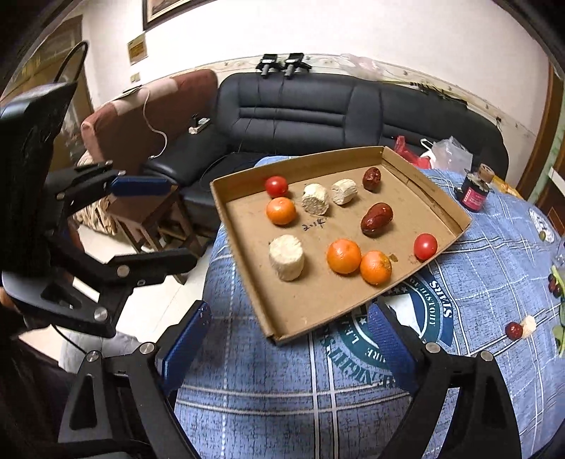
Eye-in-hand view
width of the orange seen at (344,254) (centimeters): 3.3
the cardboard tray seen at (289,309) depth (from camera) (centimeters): 18.7
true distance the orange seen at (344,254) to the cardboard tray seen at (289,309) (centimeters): 7.1
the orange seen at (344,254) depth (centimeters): 19.6
